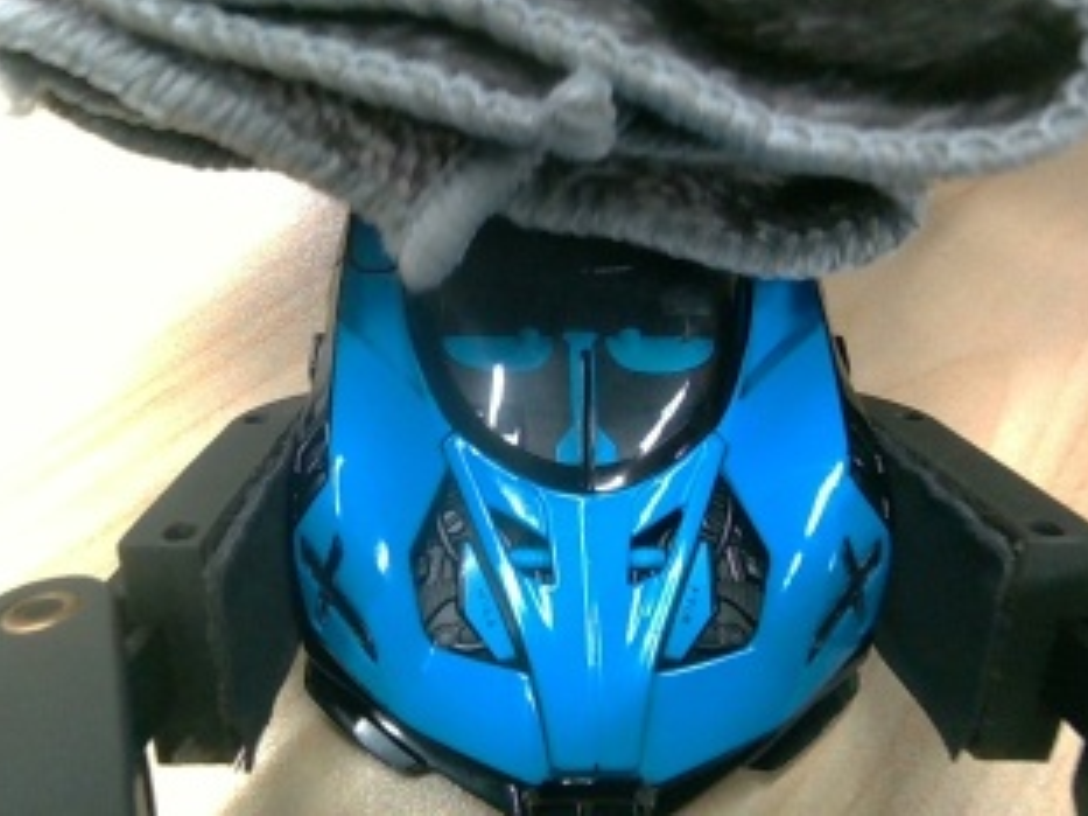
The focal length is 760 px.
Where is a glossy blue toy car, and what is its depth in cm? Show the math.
Location: (589, 499)
Edge pixels: (297, 475), (881, 588)
Size in the image = sqrt((881 - 297)^2 + (588 - 475)^2) = 595 px
True size: about 6.0 cm
Distance from the camera = focal length * true size / size in the image = 760 * 6.0 / 595 = 7.7 cm
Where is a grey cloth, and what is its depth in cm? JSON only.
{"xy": [725, 120], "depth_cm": 6.4}
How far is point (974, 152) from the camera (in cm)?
6.4
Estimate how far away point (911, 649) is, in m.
0.075
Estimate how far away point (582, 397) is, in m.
0.080
